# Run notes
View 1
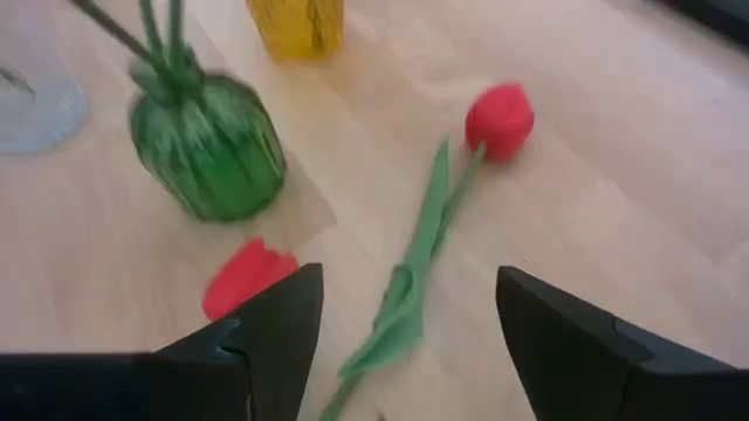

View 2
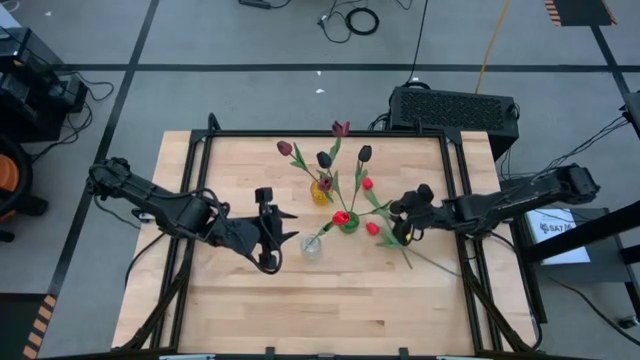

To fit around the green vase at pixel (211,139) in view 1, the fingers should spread 2.4 inches.
